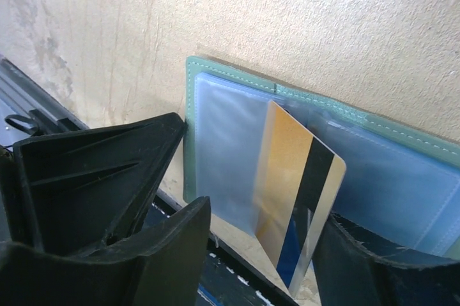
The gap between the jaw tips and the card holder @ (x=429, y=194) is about 8.0 cm.
